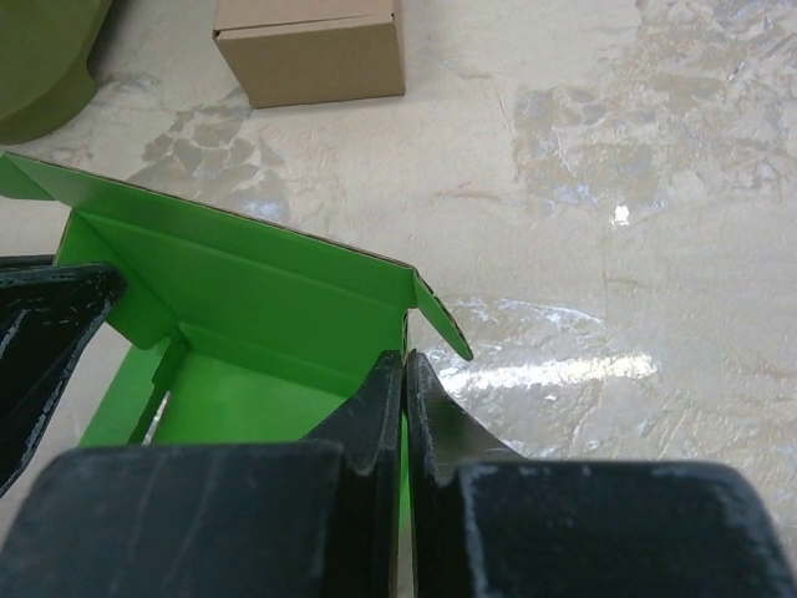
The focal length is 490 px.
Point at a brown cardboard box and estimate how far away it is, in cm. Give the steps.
Pixel: (292, 52)
Edge pixels: (222, 53), (401, 53)
Apparent span = 401 − 222 = 179 px
Physical span ≈ 9.2 cm
Distance from the camera = focal length × physical span / apparent span = 490 × 9.2 / 179 = 25.2 cm
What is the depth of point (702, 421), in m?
0.212
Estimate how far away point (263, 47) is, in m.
0.246
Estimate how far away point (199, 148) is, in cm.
28.4
